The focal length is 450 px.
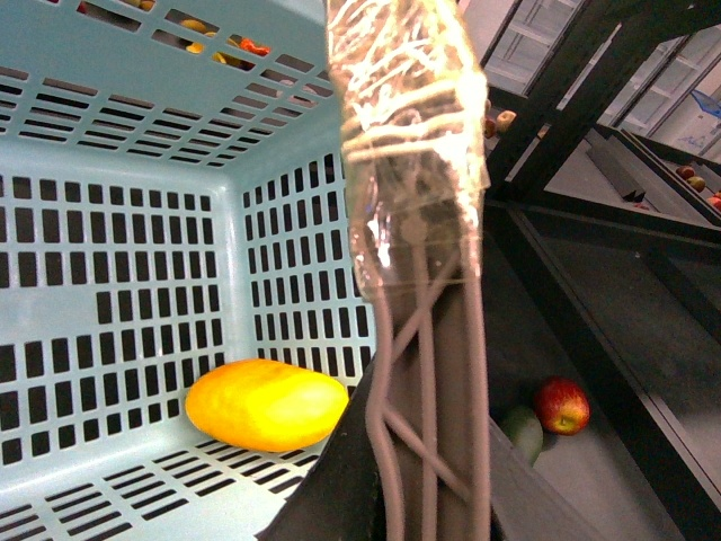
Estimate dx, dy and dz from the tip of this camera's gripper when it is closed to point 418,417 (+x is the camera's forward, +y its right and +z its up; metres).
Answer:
(-0.035, -0.002, -0.003)

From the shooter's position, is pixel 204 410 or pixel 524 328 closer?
pixel 204 410

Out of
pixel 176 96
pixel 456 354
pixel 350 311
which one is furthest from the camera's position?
pixel 350 311

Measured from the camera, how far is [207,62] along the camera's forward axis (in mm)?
210

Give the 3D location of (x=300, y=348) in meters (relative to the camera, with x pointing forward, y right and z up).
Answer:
(0.325, -0.043, -0.052)

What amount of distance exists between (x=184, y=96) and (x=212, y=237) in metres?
0.136

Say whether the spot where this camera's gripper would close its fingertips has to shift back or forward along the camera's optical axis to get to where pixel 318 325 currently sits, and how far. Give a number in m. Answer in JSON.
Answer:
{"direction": "forward", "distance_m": 0.211}

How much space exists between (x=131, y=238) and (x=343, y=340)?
0.163 m

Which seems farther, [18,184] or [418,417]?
[18,184]

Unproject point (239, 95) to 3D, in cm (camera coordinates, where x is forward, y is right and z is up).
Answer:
(24.4, -6.6, 9.9)

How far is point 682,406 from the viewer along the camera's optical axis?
86.2 cm

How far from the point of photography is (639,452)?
2.420 ft

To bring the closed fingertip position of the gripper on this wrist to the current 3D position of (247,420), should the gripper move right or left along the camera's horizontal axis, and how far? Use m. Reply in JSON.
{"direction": "left", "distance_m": 0.079}

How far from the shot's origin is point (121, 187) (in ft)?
1.009

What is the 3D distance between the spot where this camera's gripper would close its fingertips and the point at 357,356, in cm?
20.0

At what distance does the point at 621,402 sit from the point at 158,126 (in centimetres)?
83.5

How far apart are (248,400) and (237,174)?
175 millimetres

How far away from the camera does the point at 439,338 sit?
0.070 metres

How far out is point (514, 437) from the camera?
0.644 meters

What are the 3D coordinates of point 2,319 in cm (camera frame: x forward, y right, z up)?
(25.7, -20.6, -2.5)

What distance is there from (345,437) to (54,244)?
280 millimetres

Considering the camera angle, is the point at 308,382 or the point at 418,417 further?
the point at 308,382

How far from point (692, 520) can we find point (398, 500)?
83.1 cm

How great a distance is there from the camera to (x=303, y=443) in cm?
27.8

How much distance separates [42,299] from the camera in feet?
0.883

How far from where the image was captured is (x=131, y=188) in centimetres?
31.2

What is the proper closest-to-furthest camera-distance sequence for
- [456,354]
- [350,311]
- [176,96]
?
[456,354]
[176,96]
[350,311]
